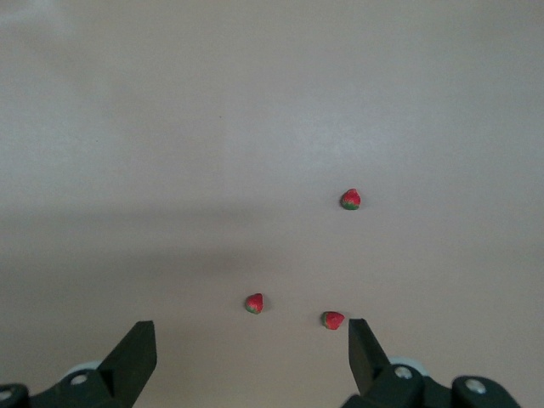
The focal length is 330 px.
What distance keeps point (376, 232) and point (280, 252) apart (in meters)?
0.179

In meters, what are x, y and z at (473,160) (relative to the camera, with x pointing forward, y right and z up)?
(0.580, 0.355, 0.080)

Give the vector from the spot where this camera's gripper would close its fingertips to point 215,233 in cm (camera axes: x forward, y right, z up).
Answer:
(44.1, -9.7, 0.8)

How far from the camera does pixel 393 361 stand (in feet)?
2.024

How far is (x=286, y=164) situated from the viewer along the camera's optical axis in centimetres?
58.6

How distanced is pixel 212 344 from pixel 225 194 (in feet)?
0.968

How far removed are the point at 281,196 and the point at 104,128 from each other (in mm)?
340

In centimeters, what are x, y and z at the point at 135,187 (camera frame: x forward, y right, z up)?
(59.5, -25.2, 3.3)

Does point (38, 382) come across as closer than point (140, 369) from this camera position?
No

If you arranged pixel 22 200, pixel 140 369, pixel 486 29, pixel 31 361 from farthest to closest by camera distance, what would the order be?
pixel 31 361 > pixel 22 200 > pixel 486 29 > pixel 140 369

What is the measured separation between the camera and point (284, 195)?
59.4 cm

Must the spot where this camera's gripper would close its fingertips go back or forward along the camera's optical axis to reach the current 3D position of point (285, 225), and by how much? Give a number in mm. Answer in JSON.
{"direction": "forward", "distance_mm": 437}

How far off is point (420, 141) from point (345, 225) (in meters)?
0.198

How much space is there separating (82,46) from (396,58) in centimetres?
54.5

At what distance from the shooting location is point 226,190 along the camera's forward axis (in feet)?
1.950

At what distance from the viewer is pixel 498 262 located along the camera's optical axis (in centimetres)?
60.3

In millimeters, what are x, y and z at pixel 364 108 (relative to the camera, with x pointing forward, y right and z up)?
(572, 157, 169)

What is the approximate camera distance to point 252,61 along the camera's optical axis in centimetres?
56.5

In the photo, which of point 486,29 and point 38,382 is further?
point 38,382

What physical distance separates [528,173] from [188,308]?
669 mm

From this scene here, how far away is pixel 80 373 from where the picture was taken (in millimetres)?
109

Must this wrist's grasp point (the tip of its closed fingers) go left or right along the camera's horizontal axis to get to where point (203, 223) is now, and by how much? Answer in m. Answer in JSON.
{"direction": "left", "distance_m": 0.118}

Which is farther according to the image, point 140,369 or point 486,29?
point 486,29

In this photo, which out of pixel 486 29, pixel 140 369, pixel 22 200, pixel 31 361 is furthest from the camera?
pixel 31 361

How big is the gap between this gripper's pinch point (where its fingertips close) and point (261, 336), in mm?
506

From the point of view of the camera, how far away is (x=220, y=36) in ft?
1.840

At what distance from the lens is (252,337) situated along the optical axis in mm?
632
